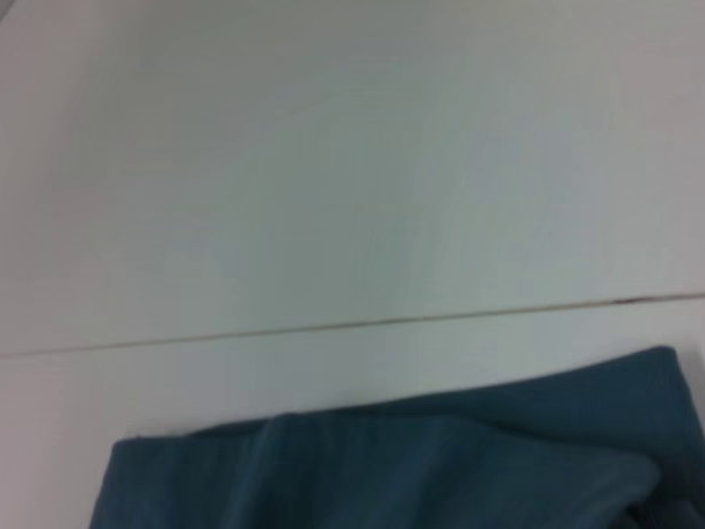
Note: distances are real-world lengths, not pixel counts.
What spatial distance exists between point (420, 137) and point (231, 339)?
16.3 cm

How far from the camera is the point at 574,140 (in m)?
0.369

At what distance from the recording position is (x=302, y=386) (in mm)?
346

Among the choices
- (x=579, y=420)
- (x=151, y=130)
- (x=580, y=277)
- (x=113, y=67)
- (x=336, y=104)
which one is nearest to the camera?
(x=579, y=420)

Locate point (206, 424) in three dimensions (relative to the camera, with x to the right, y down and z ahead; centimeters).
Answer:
(-7.4, 8.1, 35.7)

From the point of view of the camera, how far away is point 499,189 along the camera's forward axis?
0.370 metres

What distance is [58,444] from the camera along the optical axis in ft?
1.283

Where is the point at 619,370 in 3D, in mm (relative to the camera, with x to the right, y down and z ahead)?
(106, 42, 280)

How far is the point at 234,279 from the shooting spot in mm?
414

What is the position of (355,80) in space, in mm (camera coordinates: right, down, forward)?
(2, -127, 486)

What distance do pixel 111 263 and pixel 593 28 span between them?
13.31 inches

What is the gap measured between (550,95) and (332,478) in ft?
0.793

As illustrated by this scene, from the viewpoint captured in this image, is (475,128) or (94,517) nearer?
(94,517)

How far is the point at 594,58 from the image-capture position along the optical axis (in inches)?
15.79

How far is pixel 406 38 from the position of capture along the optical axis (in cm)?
49.1

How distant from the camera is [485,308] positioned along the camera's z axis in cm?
33.0

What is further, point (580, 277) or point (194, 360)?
point (194, 360)

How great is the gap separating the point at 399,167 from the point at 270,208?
0.086 meters

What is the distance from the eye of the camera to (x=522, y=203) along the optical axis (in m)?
0.358

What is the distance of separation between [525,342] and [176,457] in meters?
0.177

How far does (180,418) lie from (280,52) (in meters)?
0.310

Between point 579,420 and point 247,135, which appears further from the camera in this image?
point 247,135

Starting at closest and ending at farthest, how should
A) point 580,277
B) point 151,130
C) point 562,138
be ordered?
point 580,277
point 562,138
point 151,130
